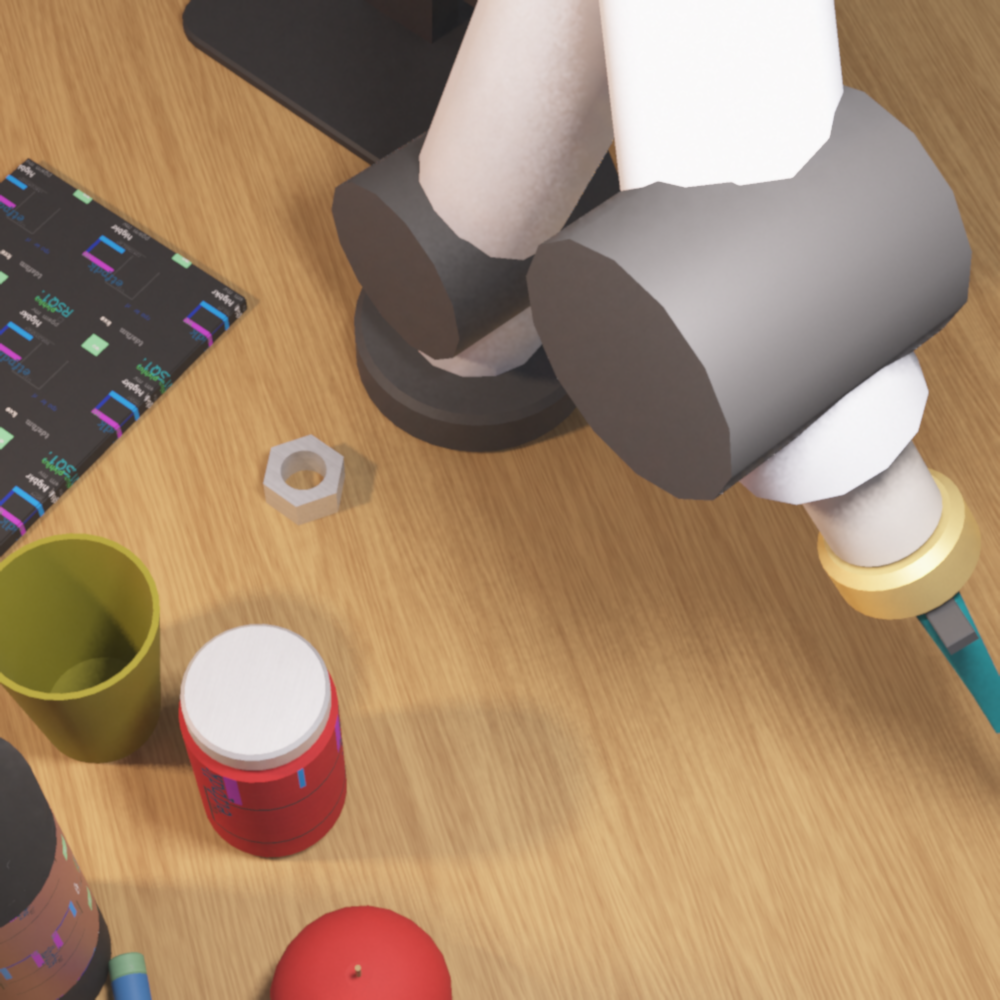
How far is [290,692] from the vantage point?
2.744 feet

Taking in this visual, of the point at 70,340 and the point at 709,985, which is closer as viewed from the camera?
the point at 709,985

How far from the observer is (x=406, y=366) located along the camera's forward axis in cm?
102.7

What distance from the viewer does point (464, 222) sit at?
2.941ft

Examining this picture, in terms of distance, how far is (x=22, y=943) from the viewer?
0.78 metres

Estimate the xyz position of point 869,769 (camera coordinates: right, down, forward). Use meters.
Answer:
(0.183, 0.134, 0.958)

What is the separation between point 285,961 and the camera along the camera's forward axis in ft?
2.77

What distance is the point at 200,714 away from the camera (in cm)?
83.0

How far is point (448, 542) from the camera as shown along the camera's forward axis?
1.01 metres

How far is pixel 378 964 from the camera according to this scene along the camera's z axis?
2.716 ft

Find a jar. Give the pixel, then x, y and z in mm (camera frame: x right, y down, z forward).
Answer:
(264, 739), at (-101, 102, 825)

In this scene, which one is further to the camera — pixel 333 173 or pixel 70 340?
pixel 333 173

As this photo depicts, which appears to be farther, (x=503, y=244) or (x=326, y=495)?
(x=326, y=495)

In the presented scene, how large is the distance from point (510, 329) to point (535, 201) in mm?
138

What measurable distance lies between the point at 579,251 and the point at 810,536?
445mm

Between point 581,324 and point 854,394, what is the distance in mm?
95

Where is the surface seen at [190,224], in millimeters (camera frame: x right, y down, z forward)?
(-179, -159, 1113)

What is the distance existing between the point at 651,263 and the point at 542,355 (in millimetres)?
438
